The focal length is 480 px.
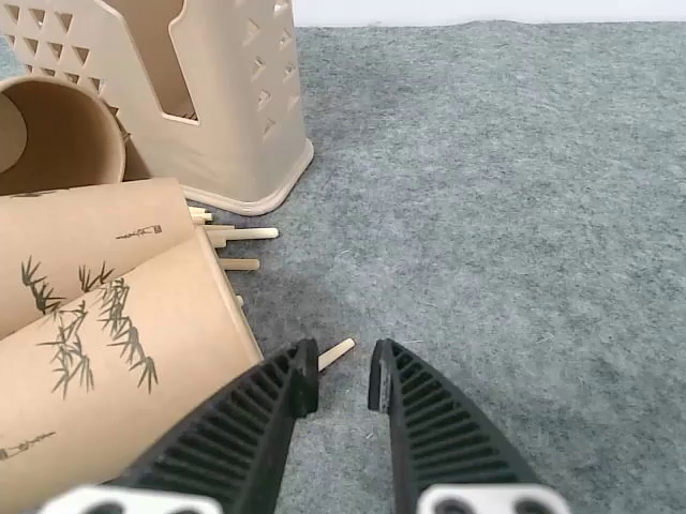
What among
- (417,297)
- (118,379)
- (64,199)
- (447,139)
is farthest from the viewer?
(447,139)

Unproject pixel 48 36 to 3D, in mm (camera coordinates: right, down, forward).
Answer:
(-126, -91, 199)

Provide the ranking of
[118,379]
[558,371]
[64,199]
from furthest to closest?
1. [558,371]
2. [64,199]
3. [118,379]

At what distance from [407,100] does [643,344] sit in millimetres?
214

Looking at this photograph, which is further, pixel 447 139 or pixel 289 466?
pixel 447 139

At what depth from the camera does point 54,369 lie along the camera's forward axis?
0.454ft

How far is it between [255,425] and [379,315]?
0.132m

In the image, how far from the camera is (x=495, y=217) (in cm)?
26.1

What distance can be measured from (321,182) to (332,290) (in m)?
0.080

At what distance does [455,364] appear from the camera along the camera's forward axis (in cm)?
20.7

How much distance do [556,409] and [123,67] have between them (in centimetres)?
22.9

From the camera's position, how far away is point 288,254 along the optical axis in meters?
0.251

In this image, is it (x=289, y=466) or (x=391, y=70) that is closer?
(x=289, y=466)

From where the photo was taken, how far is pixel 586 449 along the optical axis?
183mm

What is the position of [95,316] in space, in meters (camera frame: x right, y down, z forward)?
(-0.078, 0.018, 0.147)

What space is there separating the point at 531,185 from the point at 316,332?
15.0 centimetres

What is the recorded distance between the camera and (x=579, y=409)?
7.58 inches

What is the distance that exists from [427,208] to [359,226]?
40 mm

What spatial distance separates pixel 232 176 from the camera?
254 mm

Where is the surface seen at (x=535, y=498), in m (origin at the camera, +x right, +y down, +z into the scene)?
(0.026, 0.035, 0.071)

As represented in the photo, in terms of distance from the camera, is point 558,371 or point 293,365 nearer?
point 293,365

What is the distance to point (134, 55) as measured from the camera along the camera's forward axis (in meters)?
0.201

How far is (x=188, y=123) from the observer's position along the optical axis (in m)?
0.228
